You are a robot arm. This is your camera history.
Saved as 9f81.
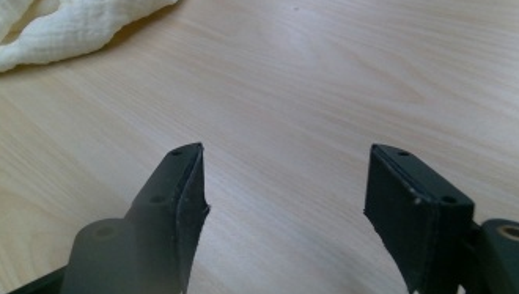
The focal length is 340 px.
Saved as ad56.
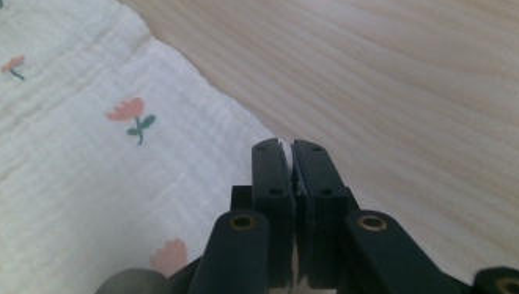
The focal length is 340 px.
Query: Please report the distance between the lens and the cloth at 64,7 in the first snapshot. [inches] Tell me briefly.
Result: It's about 9.1 in away.
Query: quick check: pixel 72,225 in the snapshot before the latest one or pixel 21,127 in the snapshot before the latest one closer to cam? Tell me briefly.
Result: Looks like pixel 72,225 in the snapshot before the latest one.
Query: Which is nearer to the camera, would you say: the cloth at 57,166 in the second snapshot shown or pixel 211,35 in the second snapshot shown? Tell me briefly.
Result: The closer one is the cloth at 57,166 in the second snapshot shown.
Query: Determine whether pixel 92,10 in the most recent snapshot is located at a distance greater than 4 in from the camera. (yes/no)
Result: Yes.
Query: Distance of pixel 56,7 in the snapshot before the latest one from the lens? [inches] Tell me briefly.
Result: It's roughly 9.6 in from the lens.
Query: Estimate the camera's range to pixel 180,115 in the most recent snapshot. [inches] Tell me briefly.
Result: Close to 6.1 in.
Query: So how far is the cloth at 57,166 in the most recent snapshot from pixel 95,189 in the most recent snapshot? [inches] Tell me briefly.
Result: ~0.9 in
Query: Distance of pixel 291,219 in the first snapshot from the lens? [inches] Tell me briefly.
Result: Estimated at 5.6 in.
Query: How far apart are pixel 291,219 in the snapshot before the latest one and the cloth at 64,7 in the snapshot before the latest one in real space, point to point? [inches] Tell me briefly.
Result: Looks like 8.4 in.
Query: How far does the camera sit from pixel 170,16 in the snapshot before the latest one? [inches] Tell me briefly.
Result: About 9.8 in from the camera.
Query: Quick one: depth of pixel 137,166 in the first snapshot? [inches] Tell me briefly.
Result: Roughly 6.6 in.
